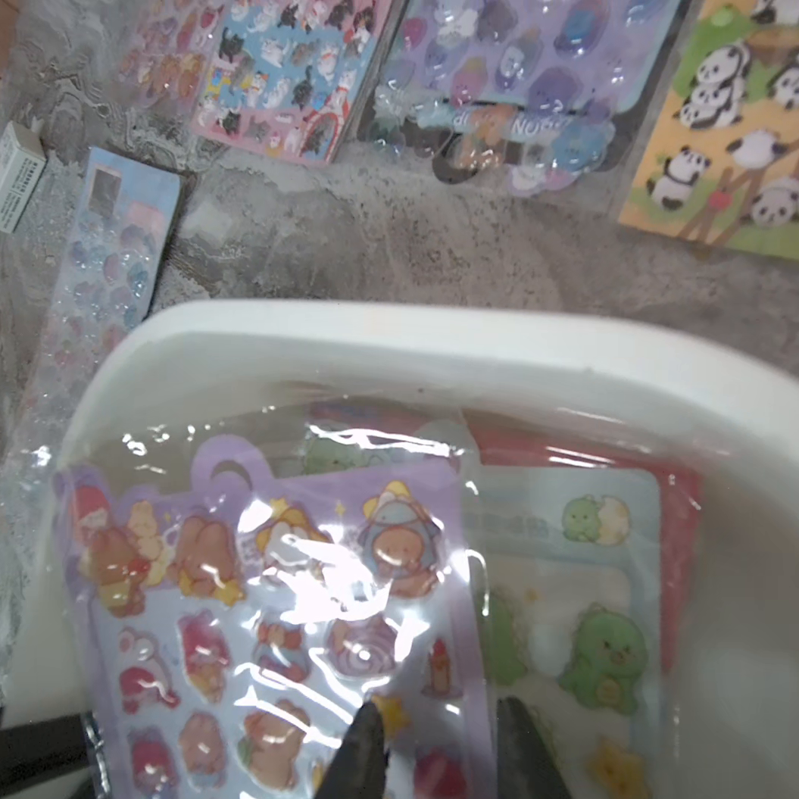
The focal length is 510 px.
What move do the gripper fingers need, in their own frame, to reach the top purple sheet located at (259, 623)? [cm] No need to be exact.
left 4 cm, up 1 cm, forward 1 cm
